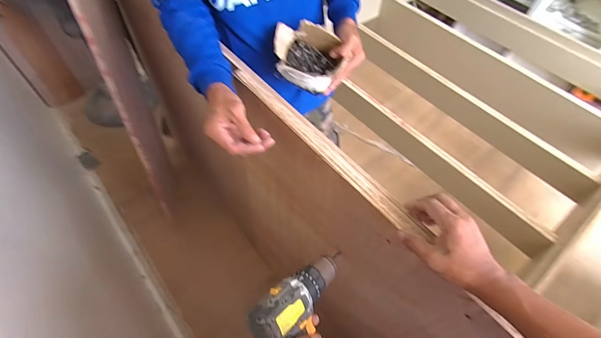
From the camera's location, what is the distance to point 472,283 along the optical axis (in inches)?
16.11

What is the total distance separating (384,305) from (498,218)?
0.880 metres

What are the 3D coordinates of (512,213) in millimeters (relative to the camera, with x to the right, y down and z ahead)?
(806, 168, 1253)

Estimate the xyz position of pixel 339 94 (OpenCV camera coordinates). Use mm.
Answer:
(201, -385, 1701)

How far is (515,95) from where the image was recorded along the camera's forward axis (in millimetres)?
1838

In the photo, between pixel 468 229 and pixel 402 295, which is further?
pixel 402 295

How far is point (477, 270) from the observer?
0.406m

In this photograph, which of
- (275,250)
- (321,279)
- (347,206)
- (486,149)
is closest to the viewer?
(321,279)

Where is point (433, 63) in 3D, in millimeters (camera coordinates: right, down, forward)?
(862, -684, 2136)

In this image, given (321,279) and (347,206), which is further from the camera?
(347,206)

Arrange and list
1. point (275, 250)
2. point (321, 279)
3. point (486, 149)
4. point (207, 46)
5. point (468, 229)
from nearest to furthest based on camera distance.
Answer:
point (468, 229) < point (321, 279) < point (207, 46) < point (275, 250) < point (486, 149)

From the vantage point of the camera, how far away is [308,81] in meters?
0.712

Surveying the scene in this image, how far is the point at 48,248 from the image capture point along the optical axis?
730 mm

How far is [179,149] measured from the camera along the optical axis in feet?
5.352

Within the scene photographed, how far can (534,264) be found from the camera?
1.275m

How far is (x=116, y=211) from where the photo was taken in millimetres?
1606

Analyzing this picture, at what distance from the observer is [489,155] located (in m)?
1.793

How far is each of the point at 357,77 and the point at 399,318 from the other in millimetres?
1692

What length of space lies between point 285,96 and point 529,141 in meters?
1.219

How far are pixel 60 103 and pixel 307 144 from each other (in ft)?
6.393

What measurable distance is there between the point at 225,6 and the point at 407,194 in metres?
1.549

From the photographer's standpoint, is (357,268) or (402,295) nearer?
(402,295)

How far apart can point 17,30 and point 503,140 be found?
2.409 metres
